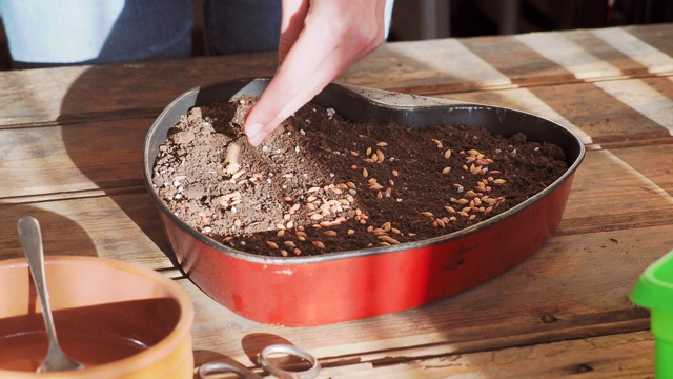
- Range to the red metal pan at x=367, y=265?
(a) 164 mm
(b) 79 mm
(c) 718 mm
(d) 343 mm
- (c)
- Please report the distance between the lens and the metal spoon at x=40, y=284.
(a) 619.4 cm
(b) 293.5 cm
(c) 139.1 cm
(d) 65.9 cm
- (d)
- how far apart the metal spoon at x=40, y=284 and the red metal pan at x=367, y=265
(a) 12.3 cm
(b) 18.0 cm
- (b)
